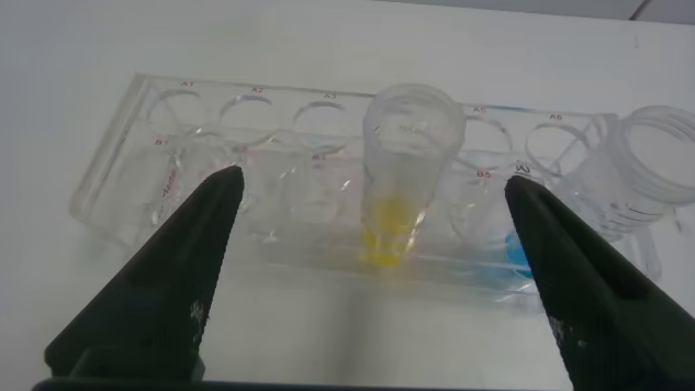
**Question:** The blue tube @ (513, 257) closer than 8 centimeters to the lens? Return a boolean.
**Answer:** false

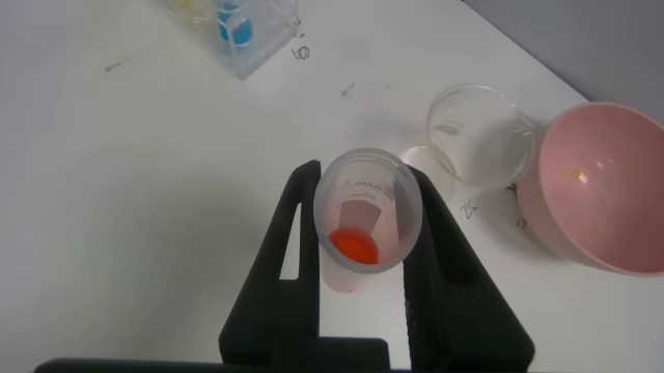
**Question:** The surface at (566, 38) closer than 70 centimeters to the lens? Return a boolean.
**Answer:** true

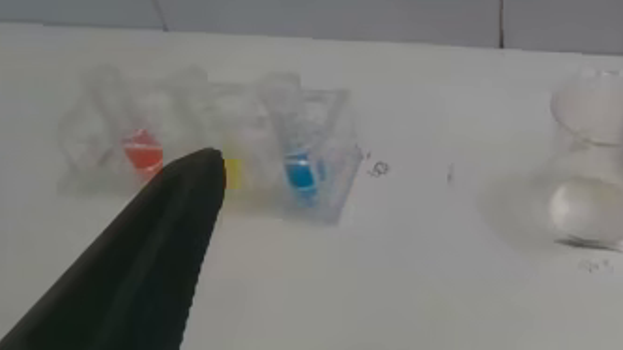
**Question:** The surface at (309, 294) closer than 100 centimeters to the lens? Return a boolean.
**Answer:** true

